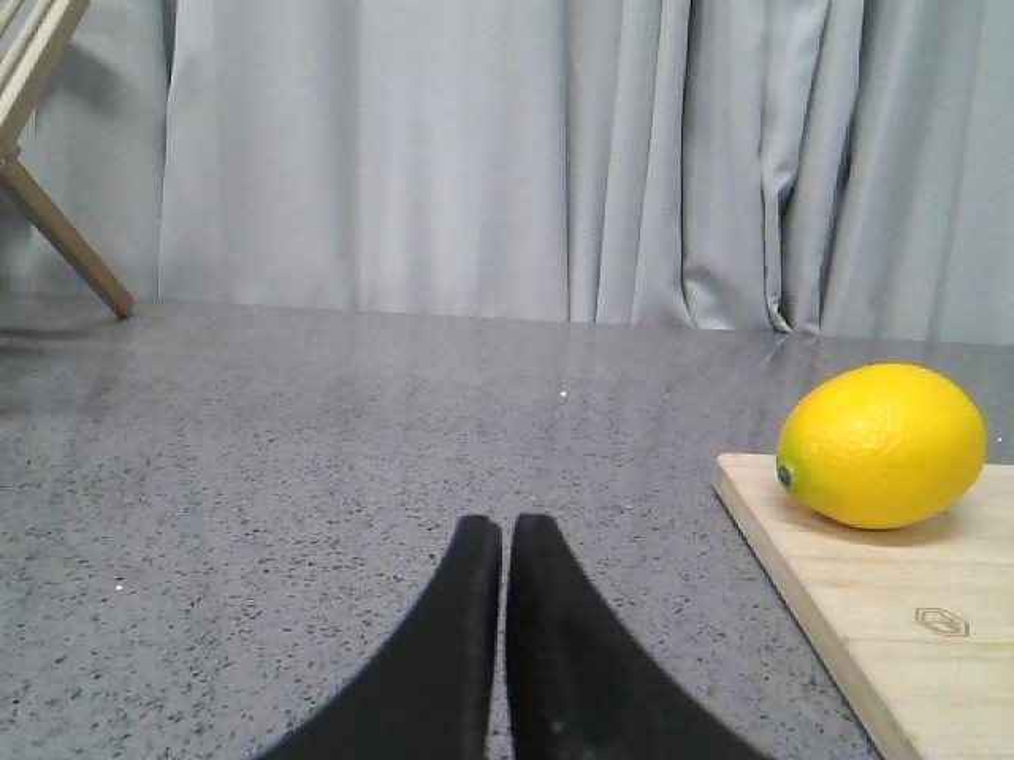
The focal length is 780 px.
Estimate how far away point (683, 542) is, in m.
0.350
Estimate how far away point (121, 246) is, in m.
0.707
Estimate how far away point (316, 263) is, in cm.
71.4
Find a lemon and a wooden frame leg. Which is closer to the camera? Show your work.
Lemon: at (881, 445), depth: about 30.4 cm
Wooden frame leg: at (56, 224), depth: about 54.2 cm
Comparison: 30.4 < 54.2
Closer to the camera: lemon
